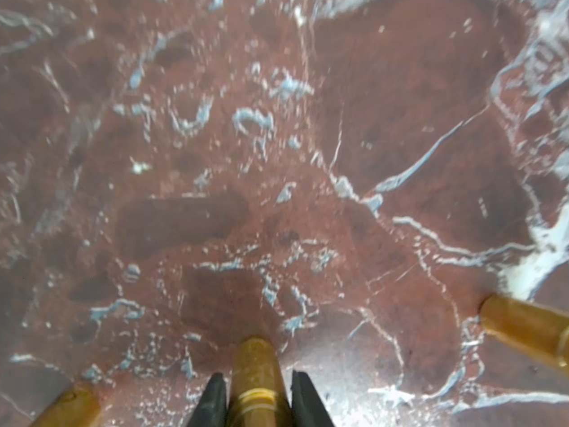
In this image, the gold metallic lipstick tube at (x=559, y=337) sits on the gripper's right.
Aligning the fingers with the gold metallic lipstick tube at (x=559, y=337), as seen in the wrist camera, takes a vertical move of 10 mm up.
